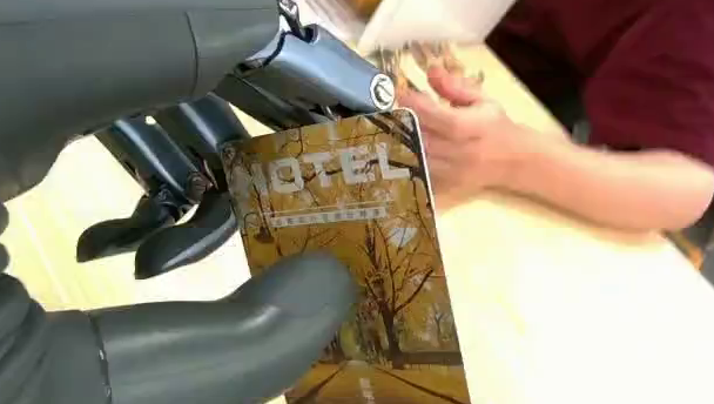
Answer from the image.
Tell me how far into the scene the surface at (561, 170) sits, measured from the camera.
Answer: 16 in
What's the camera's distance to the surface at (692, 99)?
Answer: 18 in
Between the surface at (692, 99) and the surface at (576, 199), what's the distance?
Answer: 6 in
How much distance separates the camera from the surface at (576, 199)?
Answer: 17 in
